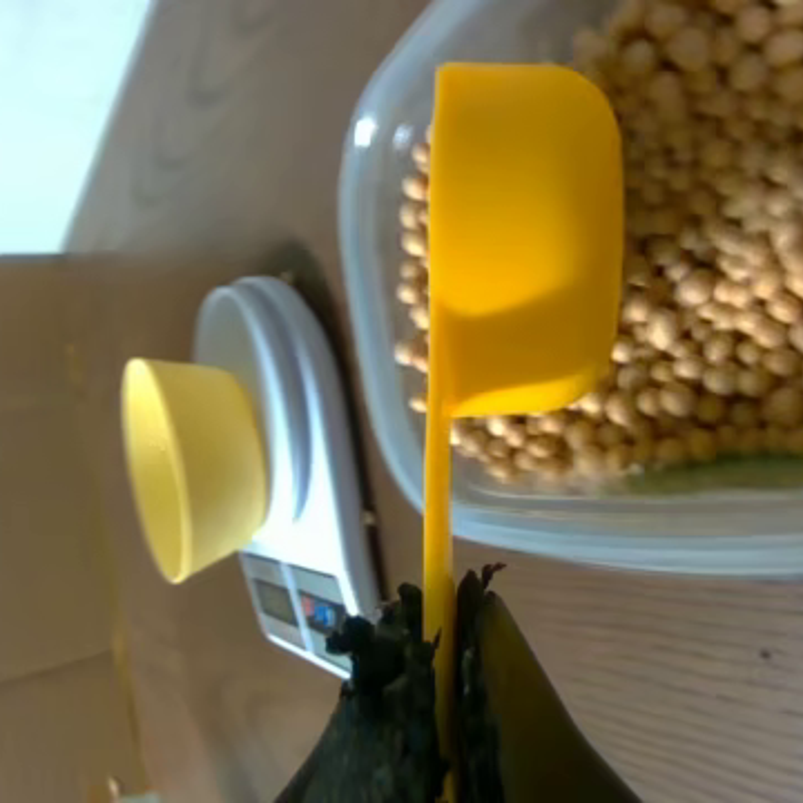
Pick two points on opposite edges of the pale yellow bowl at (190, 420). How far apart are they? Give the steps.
True size: about 10.0 cm
Opposite edges: (176, 365), (215, 561)
Size in the image = sqrt((215 - 176)^2 + (561 - 365)^2) = 200 px
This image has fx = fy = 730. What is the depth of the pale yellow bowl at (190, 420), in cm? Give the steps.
Distance = focal length * true size / size in the image = 730 * 10.0 / 200 = 36.5 cm
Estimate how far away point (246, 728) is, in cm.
59.2
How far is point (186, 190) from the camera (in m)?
0.54
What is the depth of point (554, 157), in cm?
11.7
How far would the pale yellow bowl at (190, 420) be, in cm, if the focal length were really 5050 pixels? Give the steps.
Distance = focal length * true size / size in the image = 5050 * 10.0 / 200 = 252.5 cm
